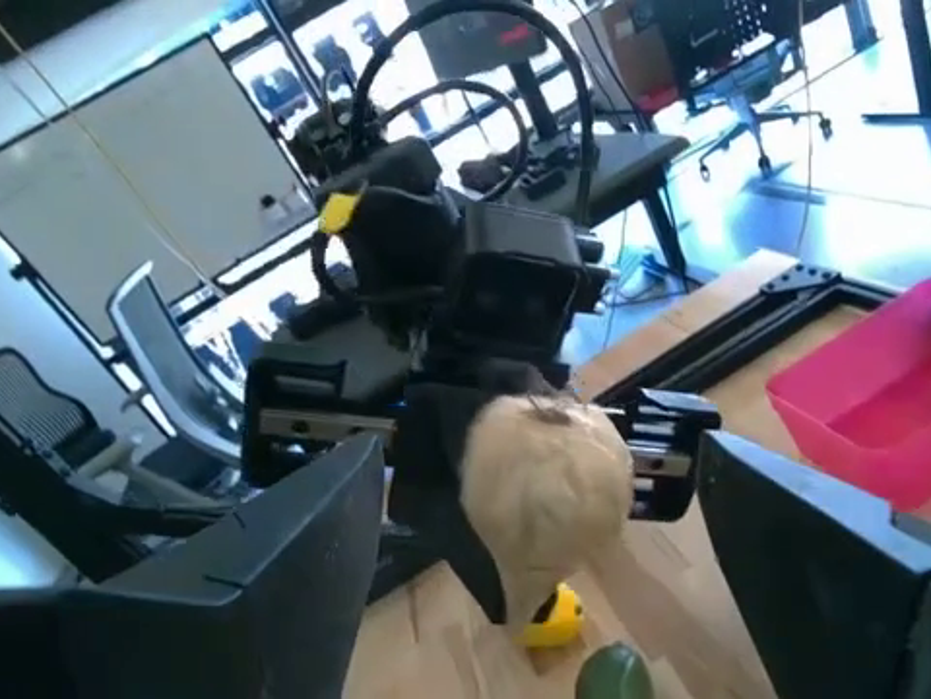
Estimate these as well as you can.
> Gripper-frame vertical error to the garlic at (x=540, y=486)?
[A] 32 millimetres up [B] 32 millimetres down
B
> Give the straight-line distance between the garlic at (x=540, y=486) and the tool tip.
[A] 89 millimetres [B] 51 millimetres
B
